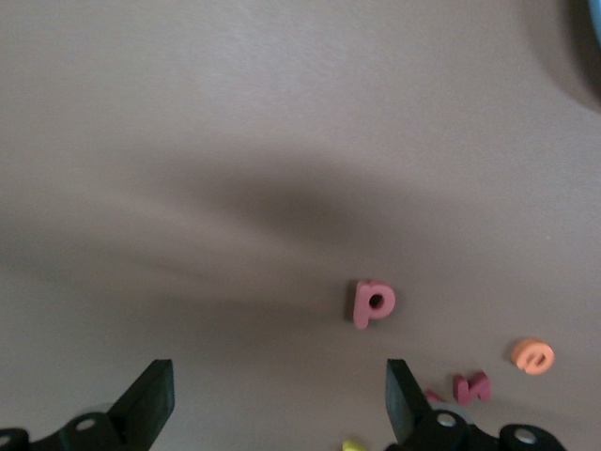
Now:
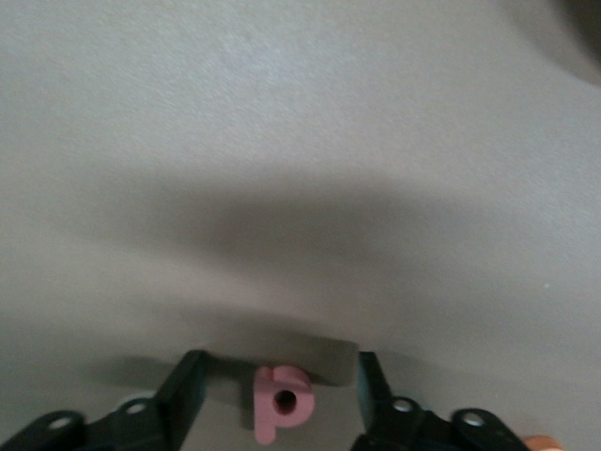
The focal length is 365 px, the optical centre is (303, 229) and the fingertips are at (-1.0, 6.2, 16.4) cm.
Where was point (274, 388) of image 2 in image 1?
[369, 292]
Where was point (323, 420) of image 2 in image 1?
[401, 314]
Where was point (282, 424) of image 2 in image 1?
[372, 316]
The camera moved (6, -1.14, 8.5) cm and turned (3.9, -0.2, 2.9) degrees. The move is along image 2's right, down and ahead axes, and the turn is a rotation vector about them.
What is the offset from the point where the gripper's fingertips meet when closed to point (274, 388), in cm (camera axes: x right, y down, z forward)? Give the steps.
Match in image 1: (369, 292)
Lens distortion: small
With the camera's turn undone = (369, 292) rotated by (-3.9, 0.2, -2.9) degrees = (375, 314)
Shift in x = 375 - 274 = 101 px
Pixels from centre = 375 - 303 = 72 px
Depth = (focal length * move right - pixels from centre * move ahead) / shift = (365 * 6 - 72 * 8.5) / 101 = (2190 - 612) / 101 = 1578 / 101 = 15.6 cm
Right of the camera = (x - centre x) * depth / focal length = (274 - 303) * 15.6 / 365 = -1.2 cm
Down from the camera = (y - centre y) * depth / focal length = (388 - 229) * 15.6 / 365 = 6.8 cm
From the fingertips = (right, down, depth) - fingertips = (-1.2, 6.8, 15.6) - (-1.0, 6.2, 16.4) = (-0.2, 0.6, -0.8) cm
Is that point where the fingertips would close? yes
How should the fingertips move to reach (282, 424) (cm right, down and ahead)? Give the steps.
Match in image 1: (372, 316)
Lens distortion: small
With the camera's turn undone = (372, 316) rotated by (-3.9, 0.2, -2.9) degrees = (380, 339)
Shift in x = 380 - 282 = 98 px
Pixels from centre = 380 - 303 = 77 px
Depth = (focal length * move right - pixels from centre * move ahead) / shift = (365 * 6 - 77 * 8.5) / 98 = (2190 - 654.5) / 98 = 1535.5 / 98 = 15.7 cm
Right of the camera = (x - centre x) * depth / focal length = (282 - 303) * 15.7 / 365 = -0.9 cm
Down from the camera = (y - centre y) * depth / focal length = (424 - 229) * 15.7 / 365 = 8.4 cm
From the fingertips = (right, down, depth) - fingertips = (-0.9, 8.4, 15.7) - (-1.0, 6.2, 16.4) = (0.1, 2.2, -0.7) cm
Is that point where the fingertips would close? no
